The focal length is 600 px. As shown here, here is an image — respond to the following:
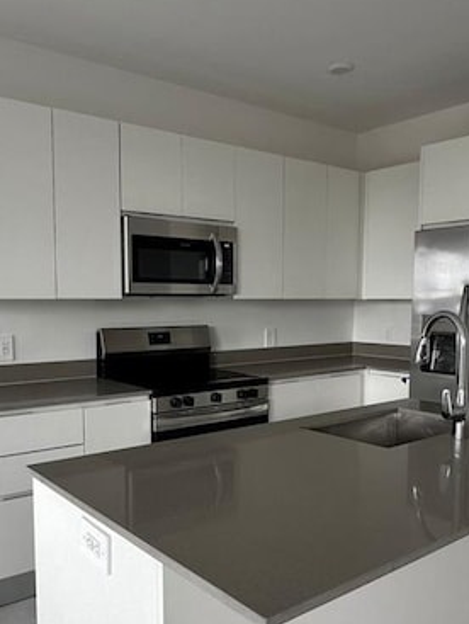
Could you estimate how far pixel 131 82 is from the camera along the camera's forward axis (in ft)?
11.8

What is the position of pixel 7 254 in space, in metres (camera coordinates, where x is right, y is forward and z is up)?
(-1.03, 2.76, 0.25)

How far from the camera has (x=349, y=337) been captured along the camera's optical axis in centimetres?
487

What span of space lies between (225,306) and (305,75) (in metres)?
1.47

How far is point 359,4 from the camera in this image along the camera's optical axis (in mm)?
2719

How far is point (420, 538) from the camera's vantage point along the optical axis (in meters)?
1.07

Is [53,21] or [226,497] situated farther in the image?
[53,21]

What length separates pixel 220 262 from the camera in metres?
3.50

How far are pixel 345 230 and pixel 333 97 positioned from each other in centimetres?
87

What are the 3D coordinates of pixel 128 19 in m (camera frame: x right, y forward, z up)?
(-0.49, 2.88, 1.33)

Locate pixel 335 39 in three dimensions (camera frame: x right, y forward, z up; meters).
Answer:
(0.50, 3.10, 1.33)

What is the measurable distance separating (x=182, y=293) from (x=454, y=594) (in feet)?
7.08

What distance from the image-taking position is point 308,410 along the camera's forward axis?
378 centimetres

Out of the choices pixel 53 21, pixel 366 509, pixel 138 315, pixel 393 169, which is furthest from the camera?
pixel 393 169

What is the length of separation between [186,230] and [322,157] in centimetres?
178

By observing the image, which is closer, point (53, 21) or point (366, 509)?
point (366, 509)

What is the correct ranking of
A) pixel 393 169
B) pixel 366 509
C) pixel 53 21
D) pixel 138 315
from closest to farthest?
1. pixel 366 509
2. pixel 53 21
3. pixel 138 315
4. pixel 393 169

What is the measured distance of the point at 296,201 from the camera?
157 inches

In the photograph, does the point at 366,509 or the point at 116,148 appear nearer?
the point at 366,509

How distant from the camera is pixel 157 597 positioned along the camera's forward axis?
1.02 metres

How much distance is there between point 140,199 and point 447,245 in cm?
175

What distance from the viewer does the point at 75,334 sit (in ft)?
10.9

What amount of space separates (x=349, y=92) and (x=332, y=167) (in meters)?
0.52
